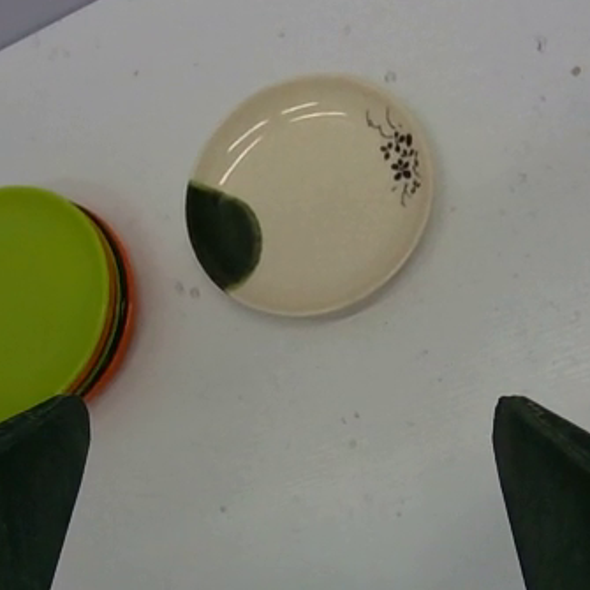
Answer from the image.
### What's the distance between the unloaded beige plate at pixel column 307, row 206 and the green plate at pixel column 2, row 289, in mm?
The distance is about 200 millimeters.

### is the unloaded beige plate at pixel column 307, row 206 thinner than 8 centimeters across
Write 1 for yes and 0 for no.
0

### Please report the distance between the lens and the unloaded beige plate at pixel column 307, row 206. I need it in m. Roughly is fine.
Around 0.42 meters.

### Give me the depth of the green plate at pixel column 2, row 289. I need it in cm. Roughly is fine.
43 centimeters.

